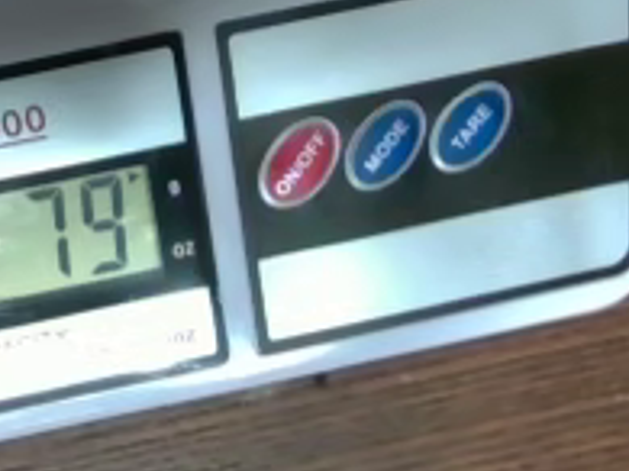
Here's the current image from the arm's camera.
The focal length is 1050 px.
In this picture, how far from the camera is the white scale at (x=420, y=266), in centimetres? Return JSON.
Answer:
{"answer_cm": 18.8}
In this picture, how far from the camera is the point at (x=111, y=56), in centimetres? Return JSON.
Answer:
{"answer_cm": 16.1}
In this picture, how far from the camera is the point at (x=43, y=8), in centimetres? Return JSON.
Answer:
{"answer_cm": 15.5}
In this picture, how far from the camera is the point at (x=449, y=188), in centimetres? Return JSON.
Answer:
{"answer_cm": 18.5}
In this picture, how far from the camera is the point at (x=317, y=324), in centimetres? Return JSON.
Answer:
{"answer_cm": 18.5}
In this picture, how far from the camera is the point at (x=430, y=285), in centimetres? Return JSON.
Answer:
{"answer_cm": 18.9}
